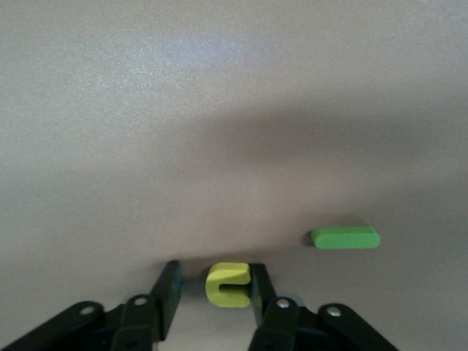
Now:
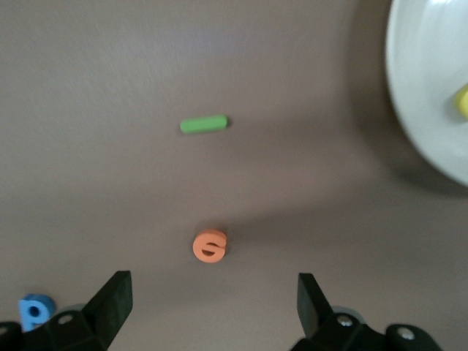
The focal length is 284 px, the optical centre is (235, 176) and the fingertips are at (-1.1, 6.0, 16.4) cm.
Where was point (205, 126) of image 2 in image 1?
[350, 245]
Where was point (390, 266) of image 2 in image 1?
out of view
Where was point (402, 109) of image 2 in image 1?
out of view
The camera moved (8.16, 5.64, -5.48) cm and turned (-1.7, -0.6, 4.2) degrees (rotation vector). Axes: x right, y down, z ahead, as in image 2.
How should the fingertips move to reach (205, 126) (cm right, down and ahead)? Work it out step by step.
Match in image 1: (350, 245)
Lens distortion: small
Without the rotation = (350, 245) rotated by (1.7, 0.6, -4.2) degrees = (357, 228)
Parallax in x = 357 - 205 = 152 px
Pixels from centre = 357 - 235 = 122 px
Depth = (focal length × move right - pixels from centre × move ahead) / parallax = (284 × 8.16 - 122 × (-5.48)) / 152 = (2317.44 - (-668.56)) / 152 = 2986 / 152 = 19.6 cm
Right of the camera = (x - centre x) × depth / focal length = (205 - 235) × 19.6 / 284 = -2.1 cm
Down from the camera = (y - centre y) × depth / focal length = (126 - 176) × 19.6 / 284 = -3.5 cm
Offset = (right, down, depth) - fingertips = (-2.1, -3.5, 19.6) - (-1.1, 6.0, 16.4) = (-1.0, -9.5, 3.2) cm
Between the fingers? no
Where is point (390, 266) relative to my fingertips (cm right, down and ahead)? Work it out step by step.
Match in image 1: out of view, so can't triangulate
Depth by eye ≈ 22.4 cm
Right of the camera ≈ 12.4 cm
Down from the camera ≈ 7.2 cm
Offset = (right, down, depth) - fingertips = (12.4, 7.2, 22.4) - (-1.1, 6.0, 16.4) = (13.5, 1.2, 6.0) cm
Between the fingers? no
